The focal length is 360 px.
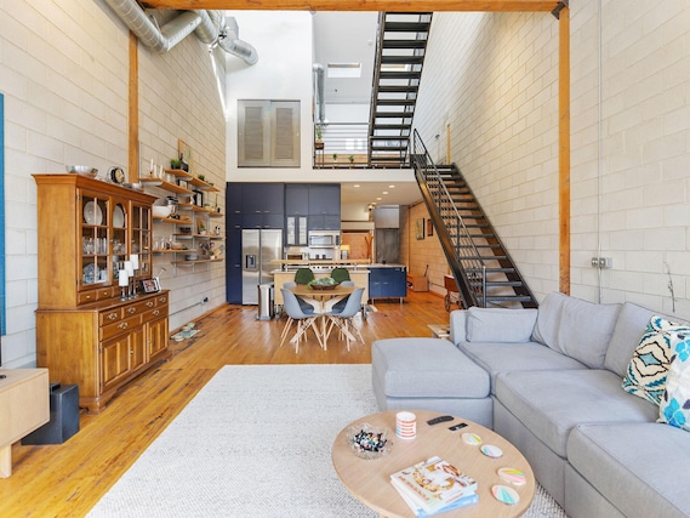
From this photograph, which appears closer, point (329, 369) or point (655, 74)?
point (655, 74)

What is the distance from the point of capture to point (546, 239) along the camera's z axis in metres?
4.16

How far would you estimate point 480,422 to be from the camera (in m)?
2.41

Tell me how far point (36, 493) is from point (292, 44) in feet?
29.0

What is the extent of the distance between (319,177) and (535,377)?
6.73 metres

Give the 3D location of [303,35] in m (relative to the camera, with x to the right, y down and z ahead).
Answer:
(-0.95, -5.07, 8.20)

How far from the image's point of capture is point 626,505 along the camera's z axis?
1330mm

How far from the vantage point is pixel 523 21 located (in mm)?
4668

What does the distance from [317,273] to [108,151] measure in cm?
413

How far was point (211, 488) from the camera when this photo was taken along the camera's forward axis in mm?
1898

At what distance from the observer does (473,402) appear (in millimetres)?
2416

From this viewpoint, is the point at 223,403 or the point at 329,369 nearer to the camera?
the point at 223,403

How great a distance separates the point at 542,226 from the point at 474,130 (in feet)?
9.21

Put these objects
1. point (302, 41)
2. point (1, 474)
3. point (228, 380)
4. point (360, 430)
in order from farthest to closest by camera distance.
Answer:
point (302, 41), point (228, 380), point (1, 474), point (360, 430)

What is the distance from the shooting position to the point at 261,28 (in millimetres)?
8156

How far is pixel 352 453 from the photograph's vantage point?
1.55 meters

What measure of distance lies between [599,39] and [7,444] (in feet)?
17.2

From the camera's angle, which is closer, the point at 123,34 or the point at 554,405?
the point at 554,405

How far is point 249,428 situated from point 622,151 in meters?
3.65

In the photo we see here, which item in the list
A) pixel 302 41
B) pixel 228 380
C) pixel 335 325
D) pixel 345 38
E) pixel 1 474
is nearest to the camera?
pixel 1 474

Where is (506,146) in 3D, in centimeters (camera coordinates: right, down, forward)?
(226, -159, 514)

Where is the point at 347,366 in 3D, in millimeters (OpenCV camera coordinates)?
(20, 1157, 3873)

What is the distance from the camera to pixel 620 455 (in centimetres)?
142
